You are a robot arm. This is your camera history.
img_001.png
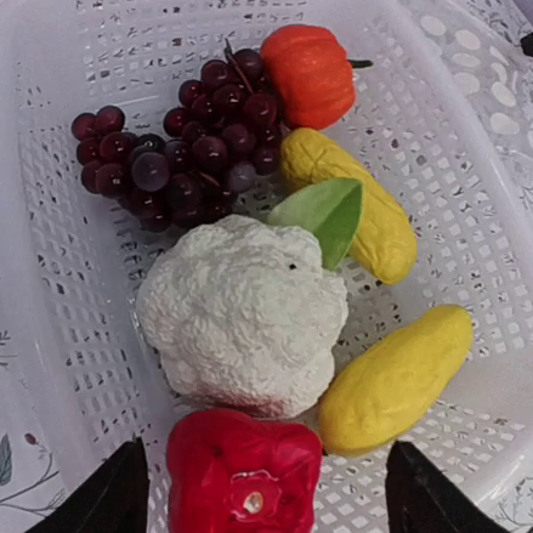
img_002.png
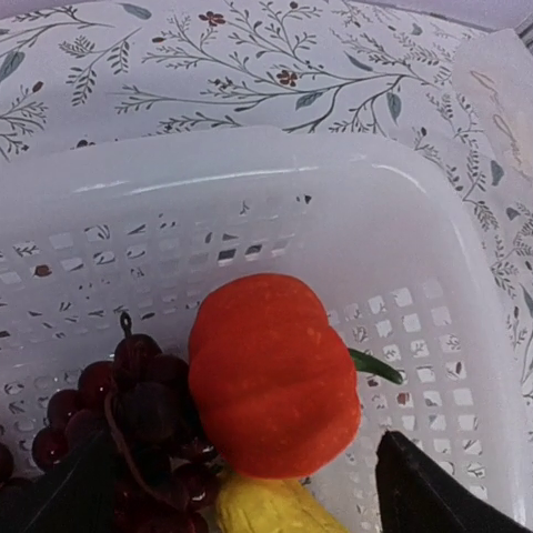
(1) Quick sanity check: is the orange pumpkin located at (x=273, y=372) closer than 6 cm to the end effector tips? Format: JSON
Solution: {"estimate": true}
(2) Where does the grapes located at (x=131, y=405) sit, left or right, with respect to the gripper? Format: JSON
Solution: {"estimate": "left"}
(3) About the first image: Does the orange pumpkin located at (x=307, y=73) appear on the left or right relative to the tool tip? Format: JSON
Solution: {"estimate": "right"}
